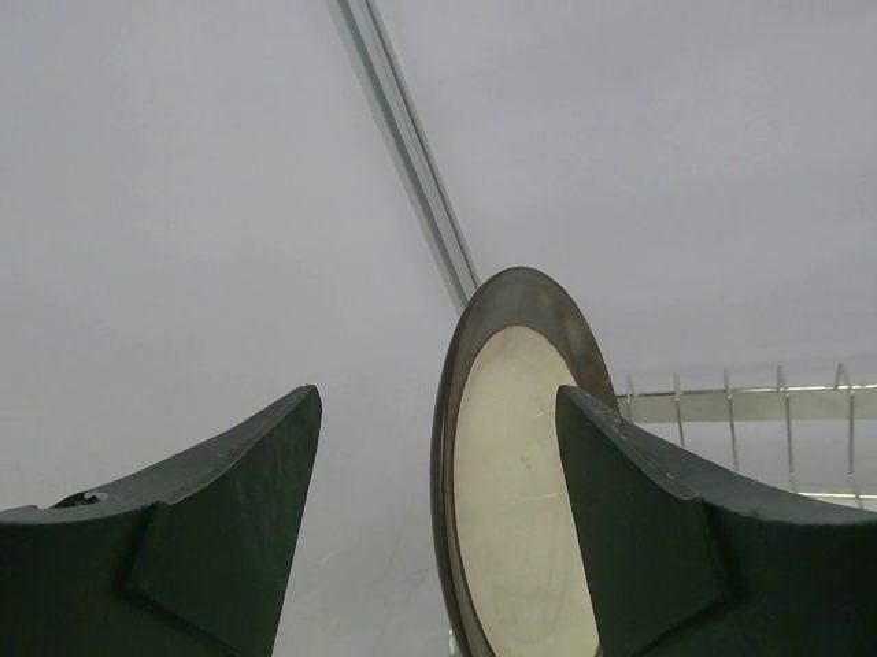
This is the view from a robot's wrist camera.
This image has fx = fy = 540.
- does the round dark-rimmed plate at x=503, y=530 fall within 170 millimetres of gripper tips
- yep
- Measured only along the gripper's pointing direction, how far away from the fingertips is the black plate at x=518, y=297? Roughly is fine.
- Something like 9 centimetres.
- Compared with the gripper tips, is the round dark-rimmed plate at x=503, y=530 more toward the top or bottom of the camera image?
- The round dark-rimmed plate at x=503, y=530 is closer to the bottom edge than the gripper tips.
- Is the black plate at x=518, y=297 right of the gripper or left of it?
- Hmm, right.
